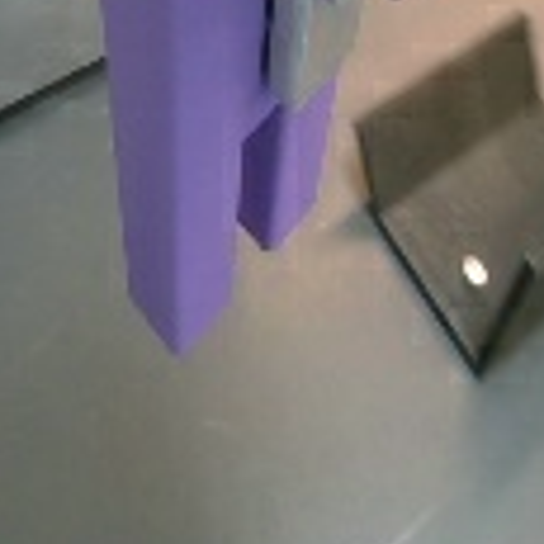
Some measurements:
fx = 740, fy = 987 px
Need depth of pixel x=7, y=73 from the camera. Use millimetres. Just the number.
395
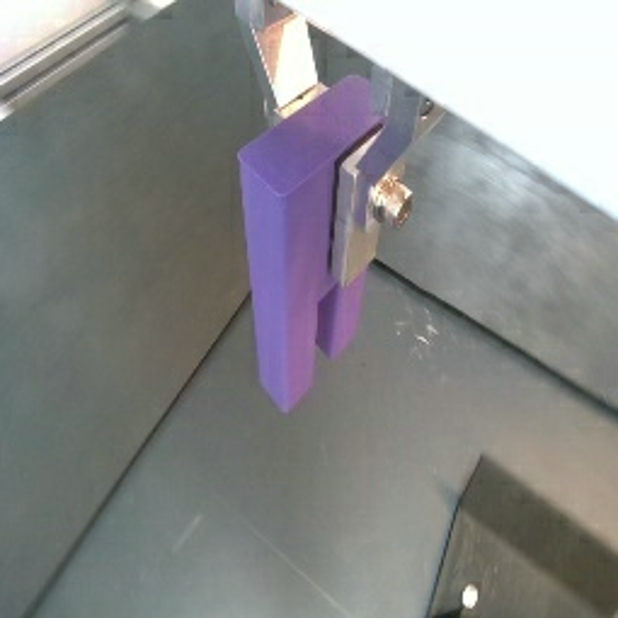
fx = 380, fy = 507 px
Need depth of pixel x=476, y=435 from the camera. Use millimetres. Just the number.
356
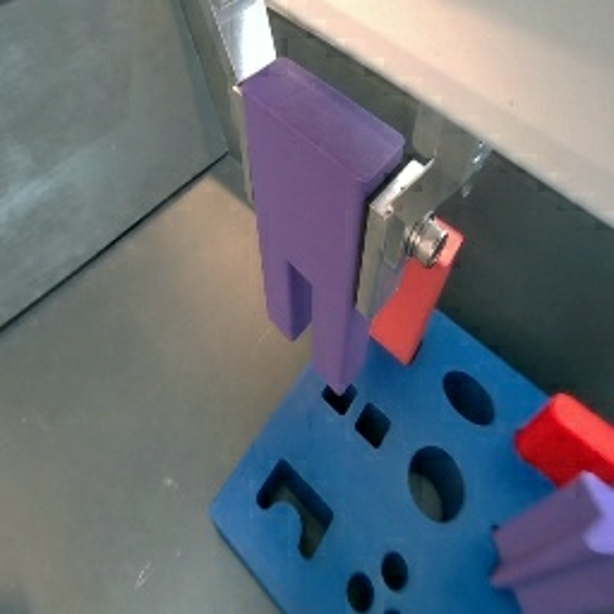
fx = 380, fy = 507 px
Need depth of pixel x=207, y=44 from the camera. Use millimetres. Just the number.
472
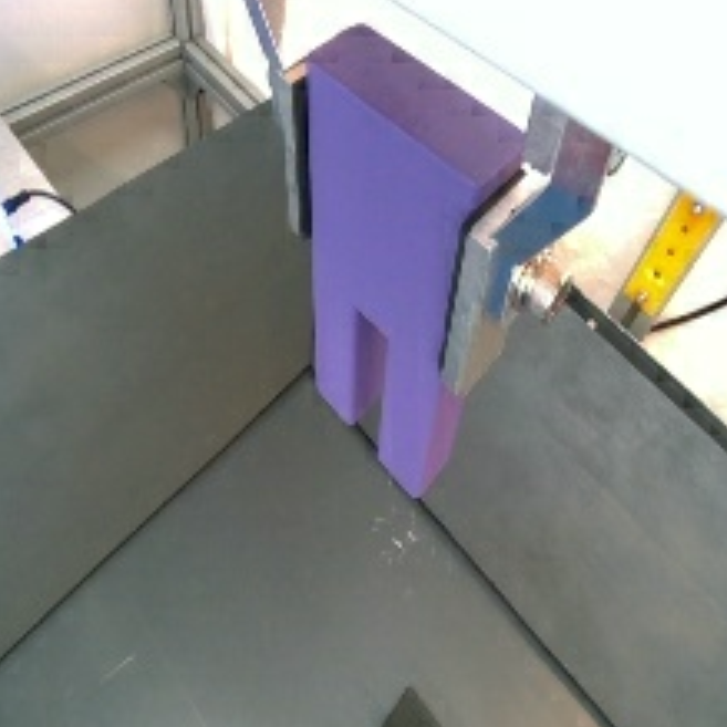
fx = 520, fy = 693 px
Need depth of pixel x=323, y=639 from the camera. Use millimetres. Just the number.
461
